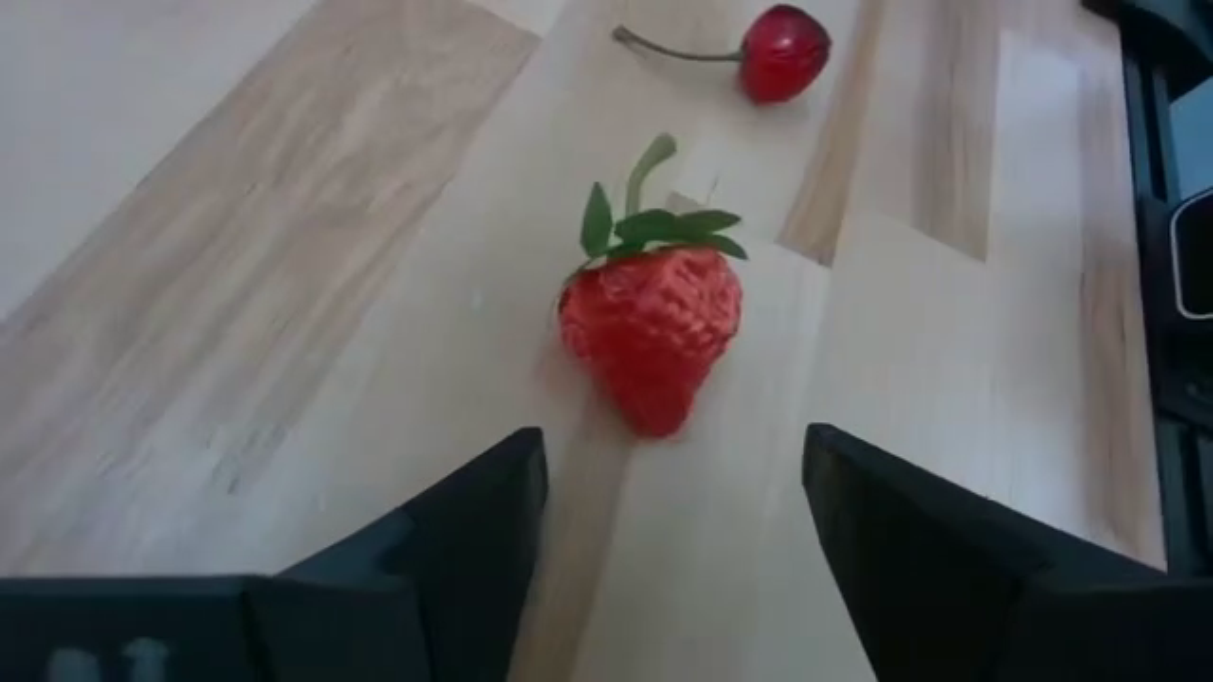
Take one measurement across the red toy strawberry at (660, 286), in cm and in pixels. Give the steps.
True span ≈ 3.3 cm
Edge pixels: (576, 355), (723, 236)
Apparent span = √((723 - 576)² + (355 - 236)²) = 189 px
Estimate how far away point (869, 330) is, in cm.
14.5
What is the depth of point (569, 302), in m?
0.106
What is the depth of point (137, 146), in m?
0.113
